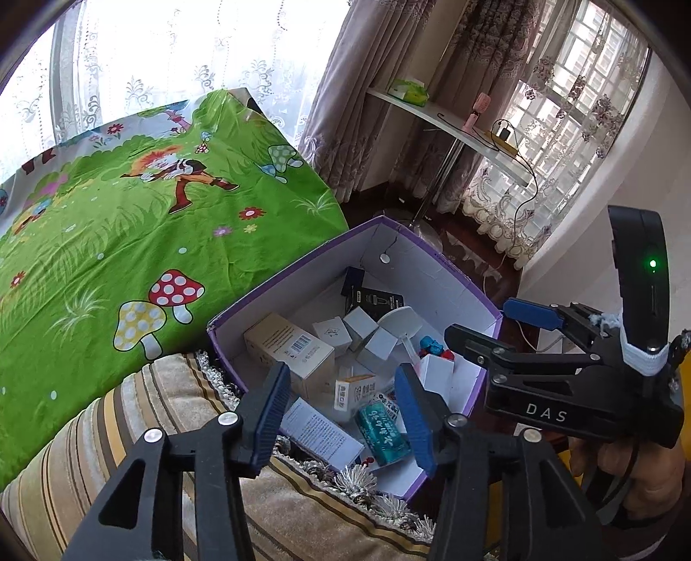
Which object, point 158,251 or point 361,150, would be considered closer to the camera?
point 158,251

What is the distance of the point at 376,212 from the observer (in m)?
1.48

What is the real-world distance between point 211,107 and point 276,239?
0.40 metres

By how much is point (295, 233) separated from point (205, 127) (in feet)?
1.18

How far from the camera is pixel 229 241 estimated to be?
294mm

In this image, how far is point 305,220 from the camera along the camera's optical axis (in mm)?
343

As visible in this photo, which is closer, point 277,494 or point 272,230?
point 277,494

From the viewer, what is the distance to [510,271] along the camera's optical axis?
148.6 centimetres

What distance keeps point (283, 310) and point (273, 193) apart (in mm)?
169

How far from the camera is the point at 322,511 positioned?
10.5 centimetres

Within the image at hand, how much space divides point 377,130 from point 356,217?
0.49m

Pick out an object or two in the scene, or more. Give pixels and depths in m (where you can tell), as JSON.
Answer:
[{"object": "striped cushion", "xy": [108, 439]}, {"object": "green cartoon bedsheet", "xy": [130, 225], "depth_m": 0.269}]

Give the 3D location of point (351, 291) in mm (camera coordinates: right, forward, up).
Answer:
(16, 392, 11)

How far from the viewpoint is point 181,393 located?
0.16m

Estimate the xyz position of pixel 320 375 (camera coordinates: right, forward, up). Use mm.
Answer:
(-22, 278, -83)

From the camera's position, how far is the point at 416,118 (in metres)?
1.22

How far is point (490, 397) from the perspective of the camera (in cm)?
10.6

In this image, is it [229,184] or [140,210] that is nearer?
[140,210]
